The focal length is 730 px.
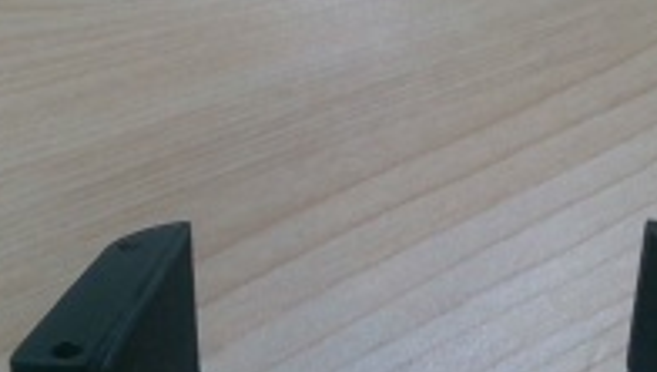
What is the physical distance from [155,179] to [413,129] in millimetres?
67

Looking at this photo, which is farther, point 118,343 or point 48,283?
point 48,283

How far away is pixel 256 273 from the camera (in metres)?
0.165

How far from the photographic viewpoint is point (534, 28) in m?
0.215

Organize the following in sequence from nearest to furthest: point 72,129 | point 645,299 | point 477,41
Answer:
point 645,299 < point 72,129 < point 477,41

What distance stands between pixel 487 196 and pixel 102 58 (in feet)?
0.357

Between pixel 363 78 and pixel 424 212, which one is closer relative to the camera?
pixel 424 212

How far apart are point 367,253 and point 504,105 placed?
6.1 centimetres

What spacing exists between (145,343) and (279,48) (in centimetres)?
13.6

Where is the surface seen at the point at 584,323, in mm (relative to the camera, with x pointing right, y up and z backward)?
(58, -31, -162)

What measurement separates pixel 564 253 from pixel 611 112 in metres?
0.049

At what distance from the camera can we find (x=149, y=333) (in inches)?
3.25

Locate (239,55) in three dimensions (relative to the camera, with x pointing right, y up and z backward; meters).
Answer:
(-0.024, 0.036, -0.203)

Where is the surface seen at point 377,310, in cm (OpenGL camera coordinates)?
(1.1, -2.8, -16.1)

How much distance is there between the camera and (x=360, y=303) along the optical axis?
0.162m

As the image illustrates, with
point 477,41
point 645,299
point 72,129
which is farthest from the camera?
point 477,41

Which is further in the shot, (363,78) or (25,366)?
(363,78)

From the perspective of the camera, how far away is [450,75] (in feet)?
0.666

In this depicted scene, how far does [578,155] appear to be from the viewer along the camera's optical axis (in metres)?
0.189

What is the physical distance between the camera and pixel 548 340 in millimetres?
159

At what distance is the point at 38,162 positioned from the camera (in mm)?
180

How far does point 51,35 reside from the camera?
8.02 inches

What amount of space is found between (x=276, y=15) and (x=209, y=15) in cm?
1.9
